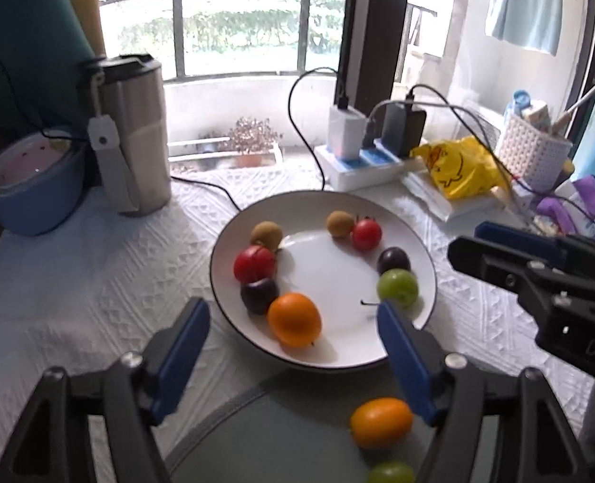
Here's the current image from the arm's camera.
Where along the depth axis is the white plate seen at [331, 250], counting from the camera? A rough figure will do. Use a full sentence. In this image, the depth of the white plate seen at [331, 250] is roughly 26 cm.
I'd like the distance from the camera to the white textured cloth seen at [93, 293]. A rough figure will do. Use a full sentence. By my estimate, the white textured cloth seen at [93, 293] is 21 cm from the camera.
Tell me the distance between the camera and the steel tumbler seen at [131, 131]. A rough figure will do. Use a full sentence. The distance from the camera to the steel tumbler seen at [131, 131] is 21 cm.
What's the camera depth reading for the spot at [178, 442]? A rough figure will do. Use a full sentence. By my estimate, the spot at [178, 442] is 14 cm from the camera.
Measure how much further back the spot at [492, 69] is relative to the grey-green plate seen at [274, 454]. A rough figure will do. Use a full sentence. How much farther the spot at [492, 69] is than the grey-green plate seen at [274, 454] from the camera: 130 cm.
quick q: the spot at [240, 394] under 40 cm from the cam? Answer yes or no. yes
